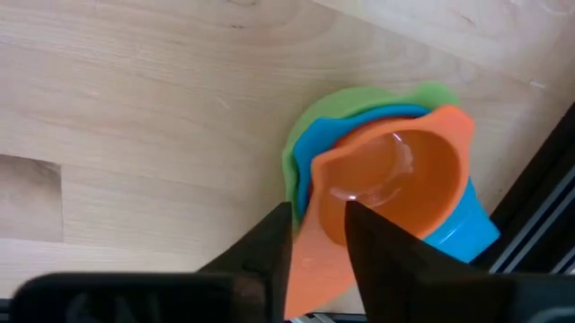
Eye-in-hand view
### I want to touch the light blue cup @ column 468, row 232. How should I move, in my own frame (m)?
0.067 m to the right / 0.016 m down / 0.011 m forward

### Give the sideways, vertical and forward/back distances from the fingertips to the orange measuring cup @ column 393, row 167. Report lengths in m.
0.037 m to the right / 0.008 m up / 0.028 m forward

